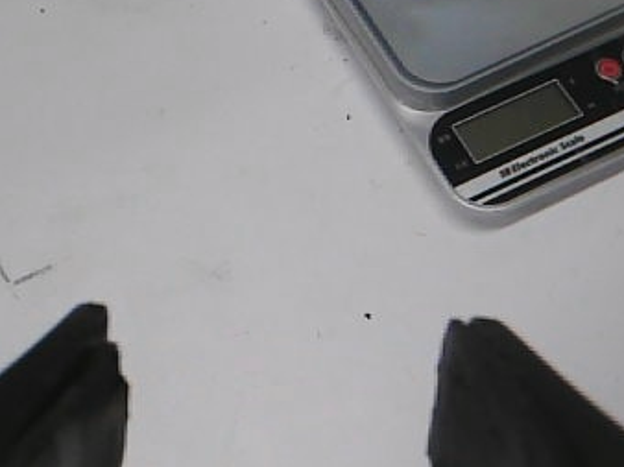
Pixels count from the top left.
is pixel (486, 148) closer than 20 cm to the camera no
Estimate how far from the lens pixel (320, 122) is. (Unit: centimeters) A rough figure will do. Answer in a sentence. Pixel (320, 122) appears at a camera distance of 42 cm.
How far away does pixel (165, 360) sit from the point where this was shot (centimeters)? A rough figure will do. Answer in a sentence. Pixel (165, 360) lies at roughly 37 cm from the camera.
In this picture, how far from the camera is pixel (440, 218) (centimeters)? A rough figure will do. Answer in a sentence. Looking through the camera, pixel (440, 218) is about 40 cm away.
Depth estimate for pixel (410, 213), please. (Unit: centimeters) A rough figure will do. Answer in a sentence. Measured from the camera, pixel (410, 213) is 40 cm away.
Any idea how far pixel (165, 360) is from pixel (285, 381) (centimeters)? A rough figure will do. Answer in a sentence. distance from pixel (165, 360) to pixel (285, 381) is roughly 5 cm
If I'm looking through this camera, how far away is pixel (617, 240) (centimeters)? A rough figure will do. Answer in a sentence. The camera is separated from pixel (617, 240) by 39 cm.
